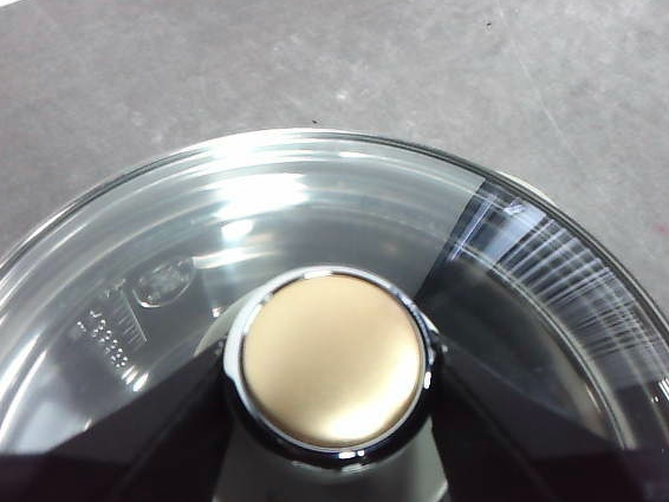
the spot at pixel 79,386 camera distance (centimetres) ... 18.8
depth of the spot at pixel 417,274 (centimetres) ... 20.4
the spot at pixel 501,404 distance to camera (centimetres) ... 9.4
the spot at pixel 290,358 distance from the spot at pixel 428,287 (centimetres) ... 10.9
